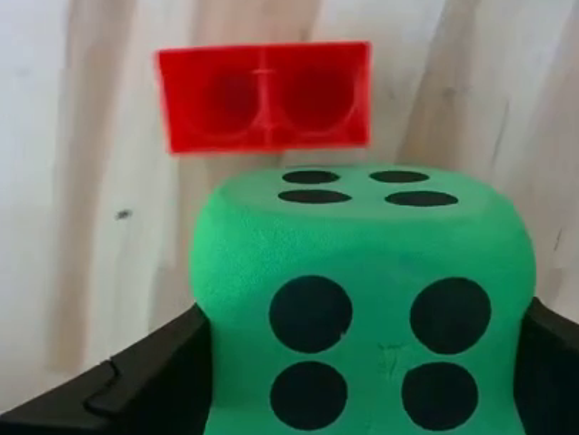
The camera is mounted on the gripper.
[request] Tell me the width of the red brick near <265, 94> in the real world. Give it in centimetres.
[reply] Maybe 3.1 centimetres.
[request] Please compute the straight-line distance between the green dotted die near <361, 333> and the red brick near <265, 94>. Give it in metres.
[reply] Best guess: 0.083 metres.
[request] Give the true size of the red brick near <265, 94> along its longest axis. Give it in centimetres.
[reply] Around 6.3 centimetres long.
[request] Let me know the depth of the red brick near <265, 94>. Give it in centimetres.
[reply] It's about 13.9 centimetres away.
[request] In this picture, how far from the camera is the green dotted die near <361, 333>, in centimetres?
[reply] The camera is 8.8 centimetres from the green dotted die near <361, 333>.
